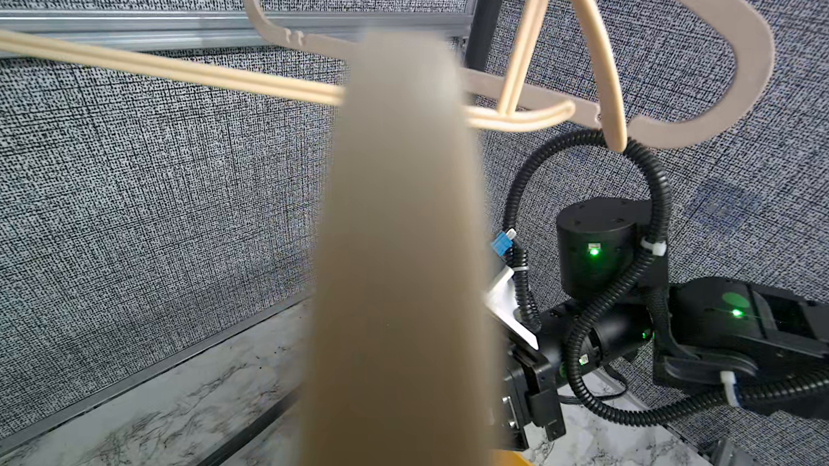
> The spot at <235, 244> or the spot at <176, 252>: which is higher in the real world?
spot at <176, 252>
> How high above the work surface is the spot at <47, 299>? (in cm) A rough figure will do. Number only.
16
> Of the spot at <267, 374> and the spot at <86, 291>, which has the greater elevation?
spot at <86, 291>
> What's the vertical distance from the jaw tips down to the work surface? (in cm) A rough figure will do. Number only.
45
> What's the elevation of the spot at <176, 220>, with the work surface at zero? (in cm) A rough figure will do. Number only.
22
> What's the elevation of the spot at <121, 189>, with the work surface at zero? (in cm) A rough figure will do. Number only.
28
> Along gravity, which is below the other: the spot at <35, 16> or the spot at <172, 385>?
spot at <172, 385>
